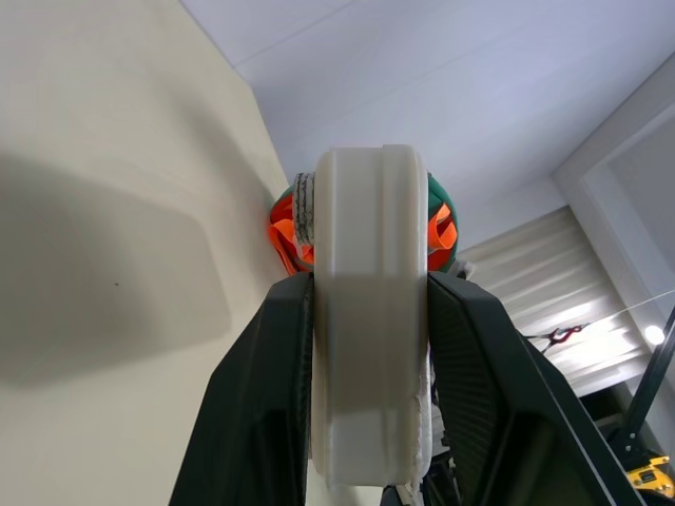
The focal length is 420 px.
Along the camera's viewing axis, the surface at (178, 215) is 27.9 cm out.
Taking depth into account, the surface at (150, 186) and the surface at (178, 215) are 2.9 cm apart.
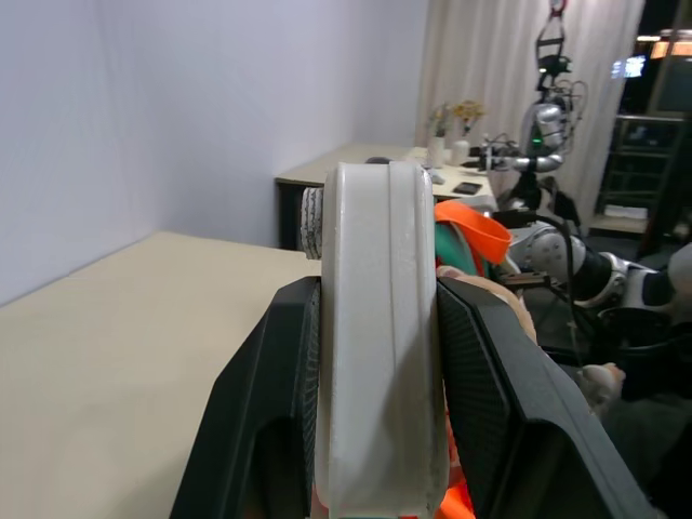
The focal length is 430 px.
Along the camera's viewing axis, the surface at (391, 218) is 9.4 cm out.
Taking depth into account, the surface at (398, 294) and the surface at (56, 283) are 72.2 cm apart.
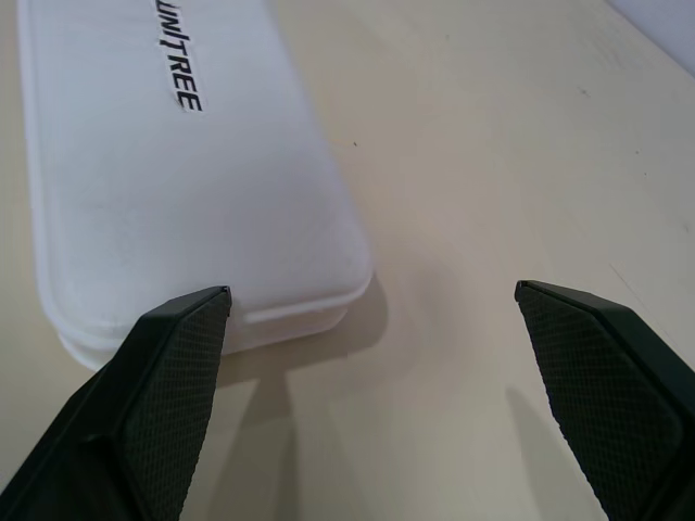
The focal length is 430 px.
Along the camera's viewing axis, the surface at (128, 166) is 10.7 cm out.
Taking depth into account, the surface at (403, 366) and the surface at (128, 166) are 10.0 cm apart.
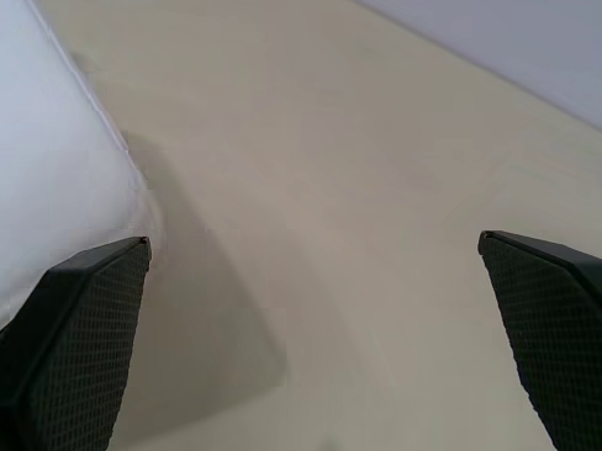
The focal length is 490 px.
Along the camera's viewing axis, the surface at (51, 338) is 6.2 cm out.
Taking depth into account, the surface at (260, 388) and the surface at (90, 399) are 14.0 cm apart.
